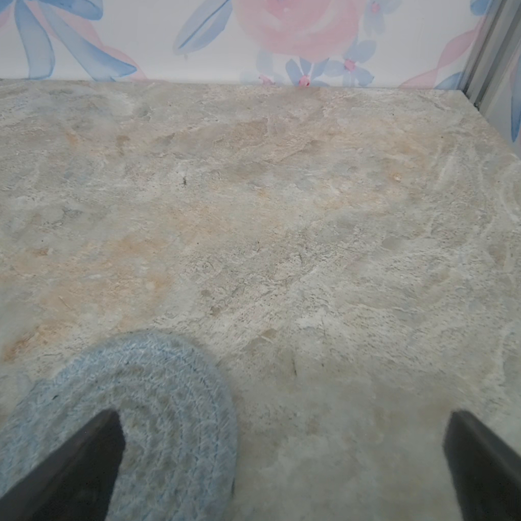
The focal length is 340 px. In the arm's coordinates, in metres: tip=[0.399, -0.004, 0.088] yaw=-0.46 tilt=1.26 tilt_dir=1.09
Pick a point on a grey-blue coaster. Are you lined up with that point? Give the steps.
Grey-blue coaster: pixel (144, 375)
Going straight down, the gripper lands at: (278, 494)
Error right in the image ≈ -0.069 m
Error up in the image ≈ 0.044 m
Image right, in the arm's axes = (cos(yaw), sin(yaw)) = (cos(-0.46), sin(-0.46)) = (0.896, -0.444)
Image up, in the arm's axes = (-sin(yaw), cos(yaw)) = (0.444, 0.896)
Move = error right × image right + error up × image up = -0.069 × (0.896, -0.444) + 0.044 × (0.444, 0.896) = (-0.042, 0.070) m
Goal = tip + move = (0.399, -0.004) + (-0.042, 0.070) = (0.357, 0.066) m
Distance to move = √((-0.042)² + 0.070²) = 0.082 m
Lined up (within 0.02 m)? 0.082 ≥ 0.02, so no
